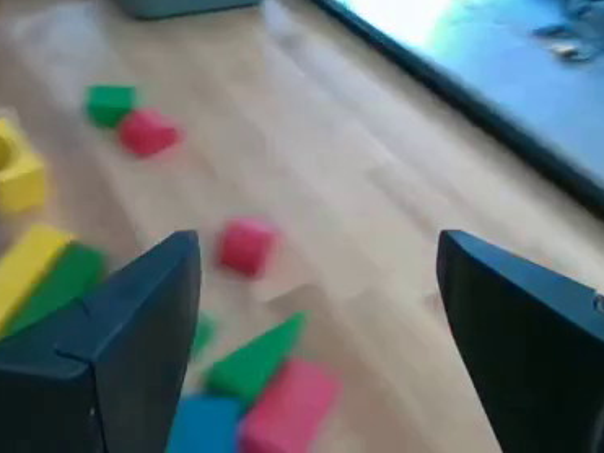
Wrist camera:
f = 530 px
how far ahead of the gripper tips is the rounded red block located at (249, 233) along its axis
7.6 inches

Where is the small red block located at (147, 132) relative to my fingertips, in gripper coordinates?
left 4.1 inches, then down 2.5 inches, then forward 10.9 inches

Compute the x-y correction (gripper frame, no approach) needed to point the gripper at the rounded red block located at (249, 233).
left 1.0 inches, then down 4.0 inches

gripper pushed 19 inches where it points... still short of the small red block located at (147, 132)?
nope

